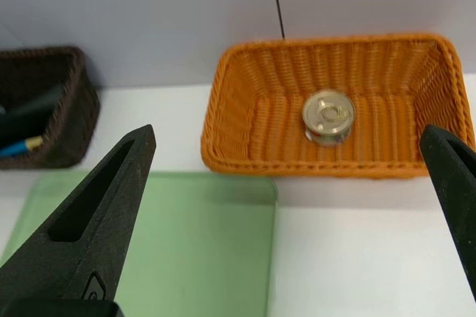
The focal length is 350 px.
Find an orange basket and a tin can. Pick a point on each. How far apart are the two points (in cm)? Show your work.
Orange basket: at (395, 71), depth ≈ 46.3 cm
Tin can: at (329, 106), depth ≈ 45.2 cm
Difference in the image plane ≈ 10.4 cm
Depth difference = 46.3 − 45.2 = 1.1 cm
Straight-line distance = √(difference in the image plane² + depth difference²) = √(10.4² + 1.1²) = 10.5 cm
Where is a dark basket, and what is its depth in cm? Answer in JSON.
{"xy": [18, 74], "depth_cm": 57.6}
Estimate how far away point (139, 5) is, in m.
0.45
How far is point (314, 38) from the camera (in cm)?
46.2
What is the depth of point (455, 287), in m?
0.36
